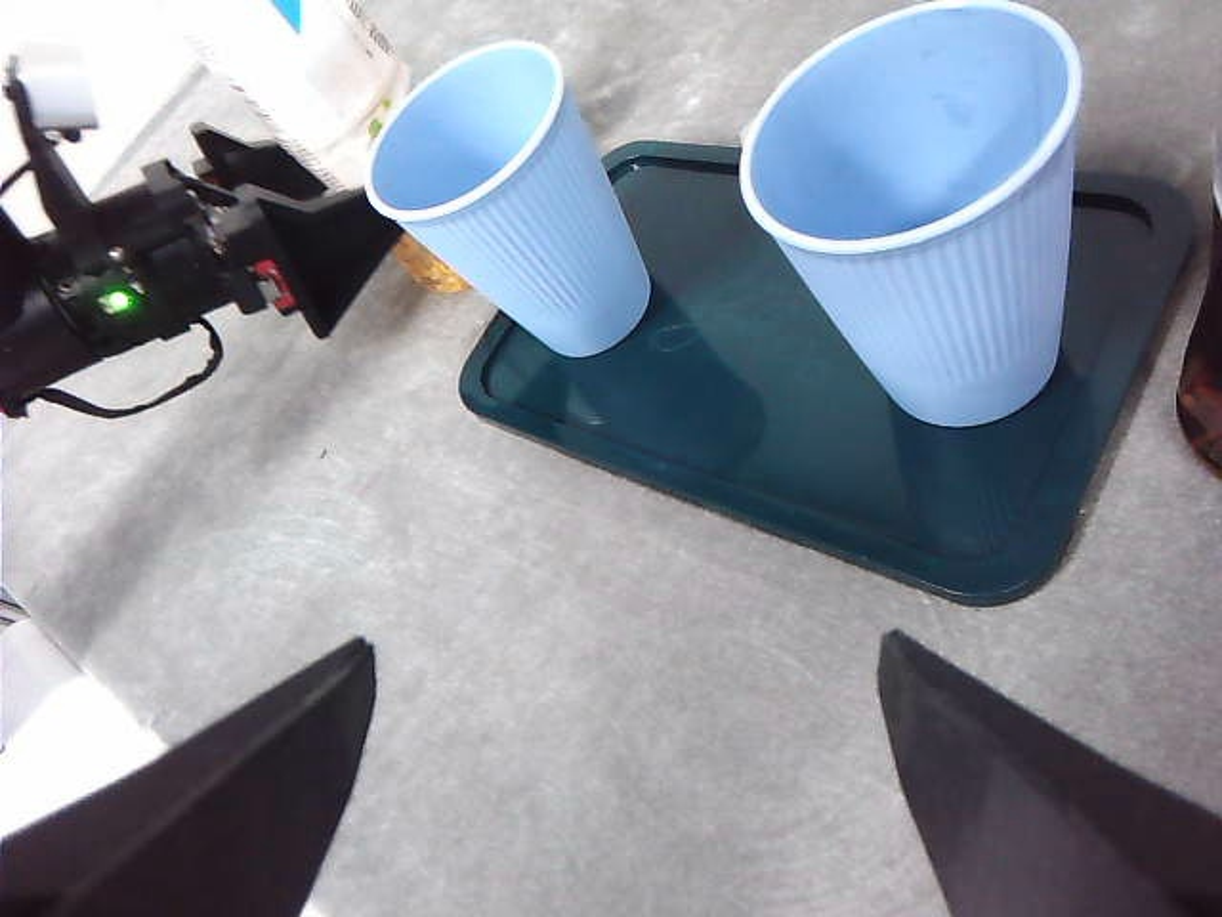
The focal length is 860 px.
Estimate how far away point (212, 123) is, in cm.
71.7
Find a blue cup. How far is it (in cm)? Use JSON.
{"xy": [566, 272], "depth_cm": 33.3}
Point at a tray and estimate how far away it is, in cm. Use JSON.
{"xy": [736, 402], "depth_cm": 33.7}
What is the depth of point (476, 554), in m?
0.365
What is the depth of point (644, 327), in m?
0.378
